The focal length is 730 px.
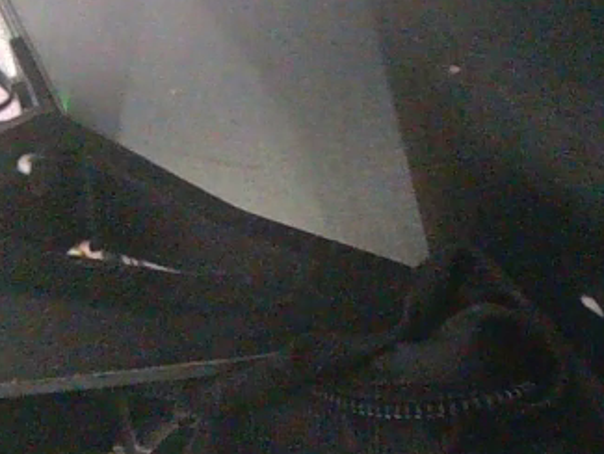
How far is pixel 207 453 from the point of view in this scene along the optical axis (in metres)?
0.086

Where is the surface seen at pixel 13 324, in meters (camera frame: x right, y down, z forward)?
(-0.034, 0.012, 0.088)

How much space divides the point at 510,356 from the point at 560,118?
28 mm

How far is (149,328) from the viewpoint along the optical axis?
0.300 ft

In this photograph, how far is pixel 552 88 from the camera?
7.4 cm

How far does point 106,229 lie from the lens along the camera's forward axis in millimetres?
131

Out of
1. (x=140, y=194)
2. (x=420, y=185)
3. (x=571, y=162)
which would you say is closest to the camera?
(x=571, y=162)

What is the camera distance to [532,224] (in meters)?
0.085

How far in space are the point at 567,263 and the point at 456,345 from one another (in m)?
0.016

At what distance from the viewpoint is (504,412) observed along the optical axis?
8.1 centimetres

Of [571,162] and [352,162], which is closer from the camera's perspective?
[571,162]

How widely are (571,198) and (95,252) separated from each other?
0.288ft

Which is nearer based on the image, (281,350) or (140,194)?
(281,350)

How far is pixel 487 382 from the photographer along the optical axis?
0.083m

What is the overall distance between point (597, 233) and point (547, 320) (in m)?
0.015

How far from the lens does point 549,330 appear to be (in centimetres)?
8.6

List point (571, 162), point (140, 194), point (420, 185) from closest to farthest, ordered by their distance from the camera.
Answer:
1. point (571, 162)
2. point (420, 185)
3. point (140, 194)

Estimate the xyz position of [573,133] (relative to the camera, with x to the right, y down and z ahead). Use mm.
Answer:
(28, -10, 74)

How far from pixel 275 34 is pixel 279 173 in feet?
0.108

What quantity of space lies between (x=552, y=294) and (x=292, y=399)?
0.034 metres

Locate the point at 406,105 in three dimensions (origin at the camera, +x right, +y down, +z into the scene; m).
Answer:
(0.014, -0.017, 0.100)

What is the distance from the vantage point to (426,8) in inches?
3.48

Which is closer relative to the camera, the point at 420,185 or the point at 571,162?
the point at 571,162
